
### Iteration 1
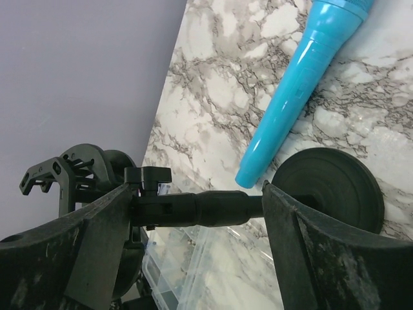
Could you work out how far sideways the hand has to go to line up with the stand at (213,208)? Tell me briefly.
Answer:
Just about 9 millimetres right.

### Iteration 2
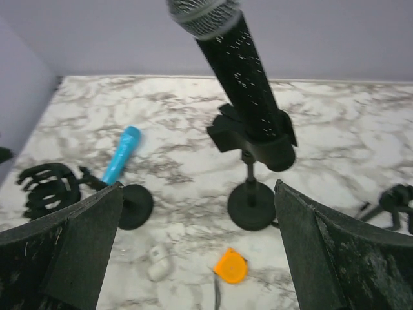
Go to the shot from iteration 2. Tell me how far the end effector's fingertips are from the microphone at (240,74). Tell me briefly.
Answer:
About 104 millimetres straight-line.
